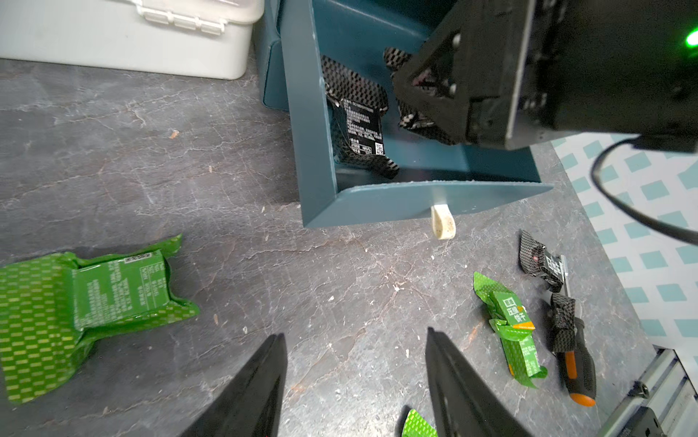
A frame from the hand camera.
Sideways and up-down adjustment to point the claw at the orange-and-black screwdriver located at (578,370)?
right 27.3 centimeters, down 20.3 centimeters

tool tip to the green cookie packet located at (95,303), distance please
15.3 centimeters

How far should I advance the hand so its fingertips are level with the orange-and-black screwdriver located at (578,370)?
11.8 centimeters

